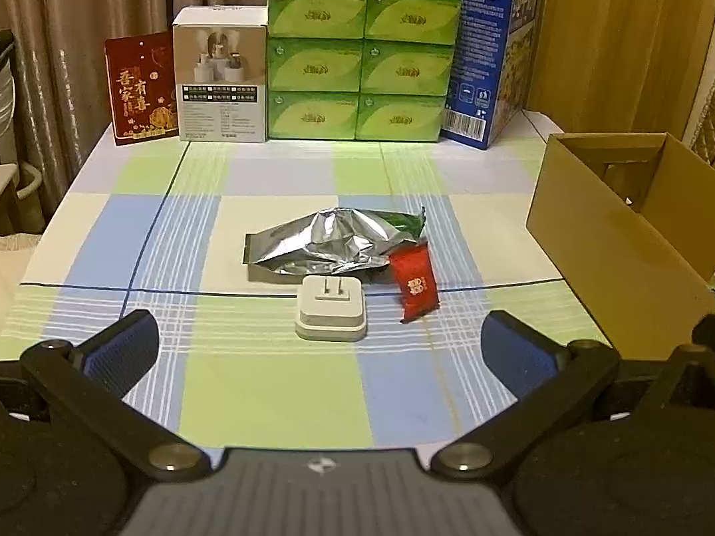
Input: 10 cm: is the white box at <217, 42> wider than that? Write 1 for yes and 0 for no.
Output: 1
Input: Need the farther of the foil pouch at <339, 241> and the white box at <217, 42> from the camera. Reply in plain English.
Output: That's the white box.
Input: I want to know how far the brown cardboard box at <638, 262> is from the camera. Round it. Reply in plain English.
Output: It's roughly 38 cm from the lens.
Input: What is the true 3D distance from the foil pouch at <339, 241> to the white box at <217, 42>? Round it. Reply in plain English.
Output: Straight line: 34 cm.
